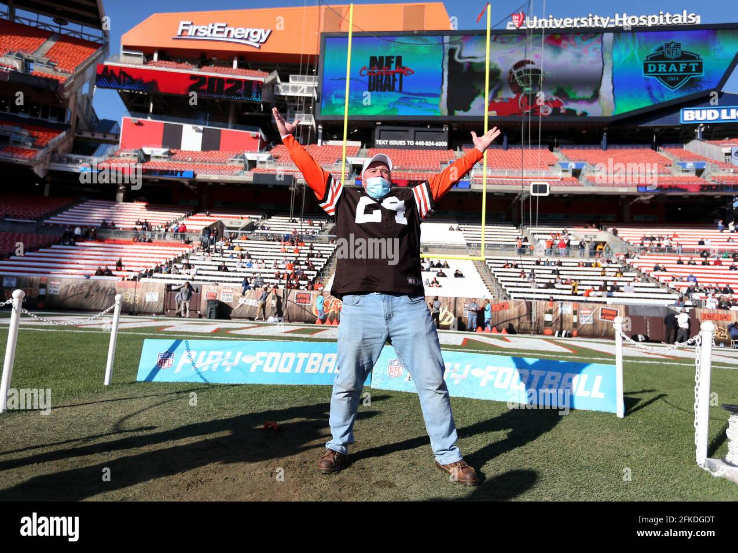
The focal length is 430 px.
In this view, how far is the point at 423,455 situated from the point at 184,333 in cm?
959

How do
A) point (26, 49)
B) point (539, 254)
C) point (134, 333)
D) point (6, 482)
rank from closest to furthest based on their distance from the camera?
point (6, 482) → point (134, 333) → point (539, 254) → point (26, 49)

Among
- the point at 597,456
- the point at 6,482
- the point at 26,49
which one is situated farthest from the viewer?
the point at 26,49

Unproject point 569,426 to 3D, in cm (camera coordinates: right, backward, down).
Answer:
(203, -440, 152)

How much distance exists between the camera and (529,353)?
10.2 m

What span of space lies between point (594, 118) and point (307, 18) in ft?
96.6

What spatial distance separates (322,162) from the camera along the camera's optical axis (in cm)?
3624

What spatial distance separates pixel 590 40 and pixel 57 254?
4302 centimetres

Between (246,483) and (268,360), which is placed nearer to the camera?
(246,483)

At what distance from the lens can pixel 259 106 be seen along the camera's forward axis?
140ft

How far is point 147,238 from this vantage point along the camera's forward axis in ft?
92.3

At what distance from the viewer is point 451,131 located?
40499mm

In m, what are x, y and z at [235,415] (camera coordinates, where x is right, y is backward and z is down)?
(-1.35, -4.41, 1.41)

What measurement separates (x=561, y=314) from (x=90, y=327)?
1680 cm

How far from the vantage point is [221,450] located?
3.39m

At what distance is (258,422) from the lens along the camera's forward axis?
4187 millimetres

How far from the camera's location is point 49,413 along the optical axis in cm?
420

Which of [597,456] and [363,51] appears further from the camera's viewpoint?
[363,51]

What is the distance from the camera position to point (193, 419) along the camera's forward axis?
4.19 metres

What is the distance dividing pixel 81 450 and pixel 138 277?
2142 centimetres

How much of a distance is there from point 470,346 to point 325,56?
1404 inches

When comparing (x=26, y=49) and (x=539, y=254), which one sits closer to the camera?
(x=539, y=254)

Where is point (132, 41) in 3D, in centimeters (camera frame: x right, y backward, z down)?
(-2441, -4470, -2424)
